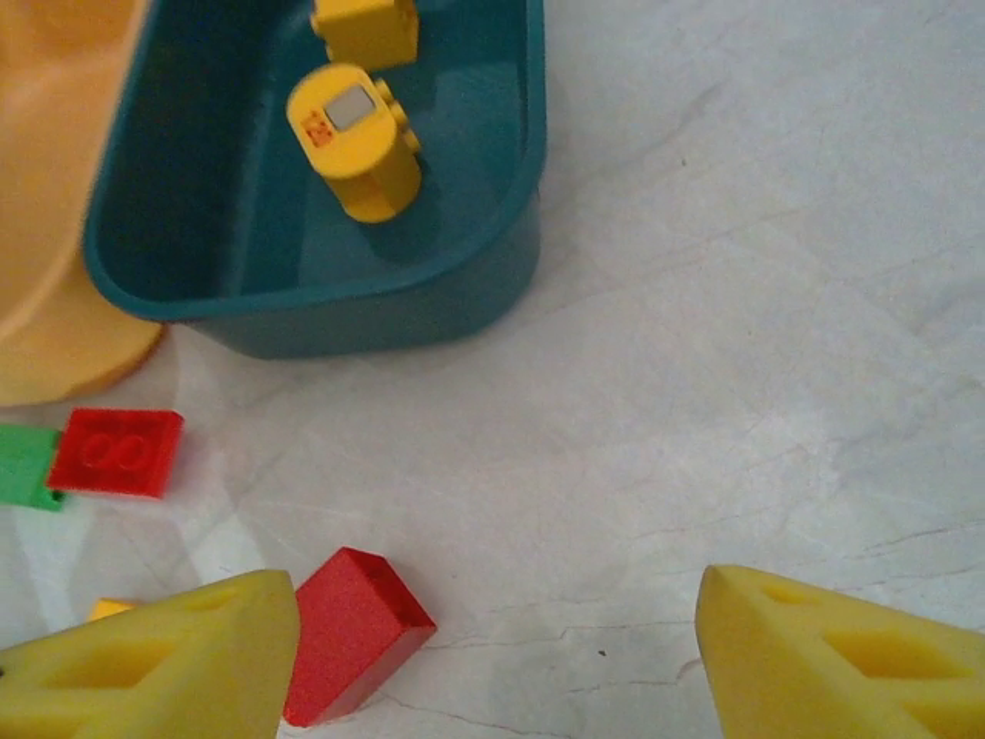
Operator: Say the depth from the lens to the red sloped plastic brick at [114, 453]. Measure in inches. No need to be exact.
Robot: That's 9 in.
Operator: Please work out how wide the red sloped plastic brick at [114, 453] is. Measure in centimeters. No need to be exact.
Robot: Approximately 3 cm.
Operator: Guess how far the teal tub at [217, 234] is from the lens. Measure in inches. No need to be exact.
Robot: Somewhere near 10 in.
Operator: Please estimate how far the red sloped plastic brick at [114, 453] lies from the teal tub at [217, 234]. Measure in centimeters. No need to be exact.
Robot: Close to 10 cm.
